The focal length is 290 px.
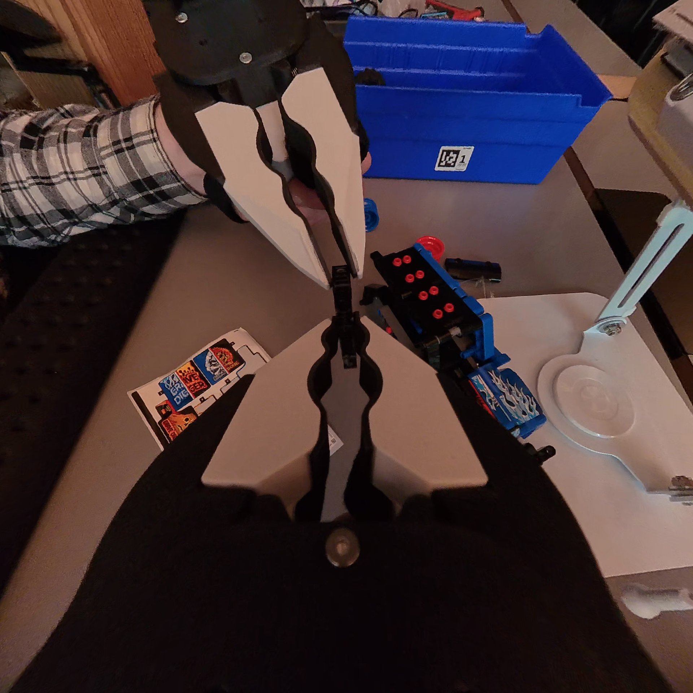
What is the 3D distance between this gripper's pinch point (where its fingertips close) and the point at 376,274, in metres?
0.177

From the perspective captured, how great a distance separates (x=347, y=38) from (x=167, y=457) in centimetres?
58.2

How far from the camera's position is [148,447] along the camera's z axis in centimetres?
22.4

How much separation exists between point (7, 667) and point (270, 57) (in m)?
0.357

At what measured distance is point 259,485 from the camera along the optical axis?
6.3cm

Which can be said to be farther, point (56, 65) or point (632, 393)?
point (56, 65)

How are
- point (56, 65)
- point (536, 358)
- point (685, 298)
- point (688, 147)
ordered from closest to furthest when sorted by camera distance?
1. point (688, 147)
2. point (536, 358)
3. point (685, 298)
4. point (56, 65)

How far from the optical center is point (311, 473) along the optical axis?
7.1cm

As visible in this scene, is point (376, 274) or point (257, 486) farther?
point (376, 274)

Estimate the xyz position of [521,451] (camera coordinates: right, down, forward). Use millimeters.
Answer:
(42, 25, 70)

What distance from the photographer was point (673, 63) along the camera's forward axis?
16.3 centimetres

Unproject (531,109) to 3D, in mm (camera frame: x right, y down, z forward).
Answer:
(200, -255, 314)

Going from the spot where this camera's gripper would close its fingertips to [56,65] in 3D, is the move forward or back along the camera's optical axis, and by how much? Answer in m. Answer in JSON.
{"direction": "forward", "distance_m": 0.253}

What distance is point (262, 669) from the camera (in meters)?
0.038

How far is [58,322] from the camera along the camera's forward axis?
25.3 centimetres

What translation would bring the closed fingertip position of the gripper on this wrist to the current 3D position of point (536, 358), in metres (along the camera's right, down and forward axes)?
(0.174, 0.026, 0.113)

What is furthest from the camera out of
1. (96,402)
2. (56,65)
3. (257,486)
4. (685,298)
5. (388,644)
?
(56,65)

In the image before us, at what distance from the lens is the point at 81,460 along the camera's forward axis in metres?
0.217

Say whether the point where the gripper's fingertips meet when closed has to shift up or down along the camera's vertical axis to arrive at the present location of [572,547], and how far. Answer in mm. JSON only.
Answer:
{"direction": "down", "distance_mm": 52}

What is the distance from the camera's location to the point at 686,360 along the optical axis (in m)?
0.275

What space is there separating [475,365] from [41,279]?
388 mm

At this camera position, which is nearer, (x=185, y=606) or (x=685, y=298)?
(x=185, y=606)

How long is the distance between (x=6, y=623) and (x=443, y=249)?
0.428 m

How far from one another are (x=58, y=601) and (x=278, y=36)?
1.118 ft

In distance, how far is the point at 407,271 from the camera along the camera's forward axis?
20.2cm

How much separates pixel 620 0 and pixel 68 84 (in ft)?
8.673

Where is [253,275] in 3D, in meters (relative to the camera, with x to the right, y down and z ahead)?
(-0.098, -0.075, 0.309)
